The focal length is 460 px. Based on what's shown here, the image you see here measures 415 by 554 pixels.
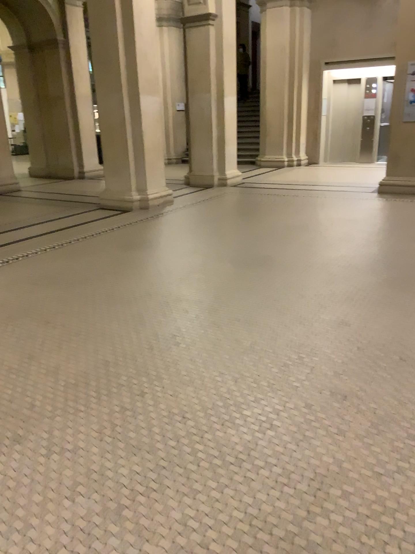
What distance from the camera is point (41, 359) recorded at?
282cm

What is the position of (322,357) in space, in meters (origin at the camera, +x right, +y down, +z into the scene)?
(0.68, 0.51, 2.73)

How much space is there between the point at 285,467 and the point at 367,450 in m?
0.38

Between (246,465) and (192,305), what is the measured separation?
1756 mm

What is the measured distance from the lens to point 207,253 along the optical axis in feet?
15.9

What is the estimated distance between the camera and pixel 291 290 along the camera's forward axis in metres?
3.77

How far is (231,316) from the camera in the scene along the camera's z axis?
11.0 ft

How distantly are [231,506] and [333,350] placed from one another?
1.34m

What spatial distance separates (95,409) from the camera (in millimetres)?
2311

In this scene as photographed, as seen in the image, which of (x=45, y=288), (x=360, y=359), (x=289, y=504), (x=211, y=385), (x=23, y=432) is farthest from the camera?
(x=45, y=288)

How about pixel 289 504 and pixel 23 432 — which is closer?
pixel 289 504

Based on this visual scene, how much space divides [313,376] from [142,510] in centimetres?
120

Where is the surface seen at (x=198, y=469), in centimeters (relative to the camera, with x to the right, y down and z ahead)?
(-3, 82, 189)

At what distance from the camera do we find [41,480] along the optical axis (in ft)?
6.13

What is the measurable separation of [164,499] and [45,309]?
2.20 m

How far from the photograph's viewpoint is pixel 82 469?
6.29ft

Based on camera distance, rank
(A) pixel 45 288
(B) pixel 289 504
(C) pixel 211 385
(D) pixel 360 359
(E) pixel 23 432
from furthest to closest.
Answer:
1. (A) pixel 45 288
2. (D) pixel 360 359
3. (C) pixel 211 385
4. (E) pixel 23 432
5. (B) pixel 289 504

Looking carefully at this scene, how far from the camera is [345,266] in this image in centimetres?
428

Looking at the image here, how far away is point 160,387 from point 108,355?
0.51 meters

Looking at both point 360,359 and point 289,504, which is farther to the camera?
point 360,359

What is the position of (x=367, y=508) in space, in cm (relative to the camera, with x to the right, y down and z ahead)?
(59, 87, 168)

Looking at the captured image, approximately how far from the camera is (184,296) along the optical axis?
12.2 feet
